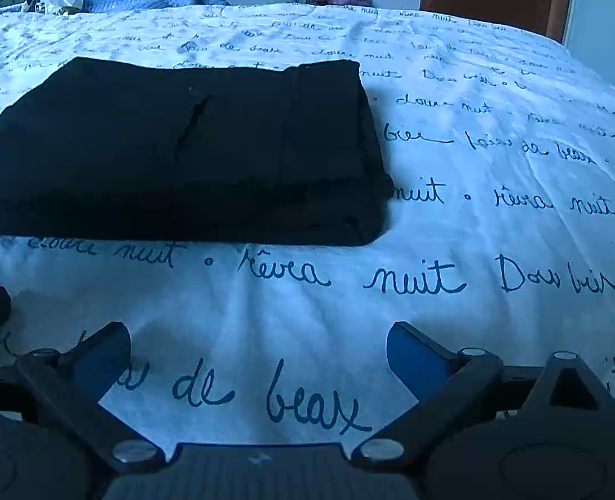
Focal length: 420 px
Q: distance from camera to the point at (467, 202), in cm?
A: Its depth is about 24.3 cm.
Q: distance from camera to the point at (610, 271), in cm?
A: Its depth is about 19.9 cm.
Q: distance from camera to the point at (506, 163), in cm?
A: Its depth is about 27.6 cm.
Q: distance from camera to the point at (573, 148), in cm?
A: Its depth is about 30.0 cm.
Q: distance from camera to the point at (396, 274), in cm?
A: Its depth is about 20.0 cm.
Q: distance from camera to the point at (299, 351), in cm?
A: Its depth is about 16.8 cm.
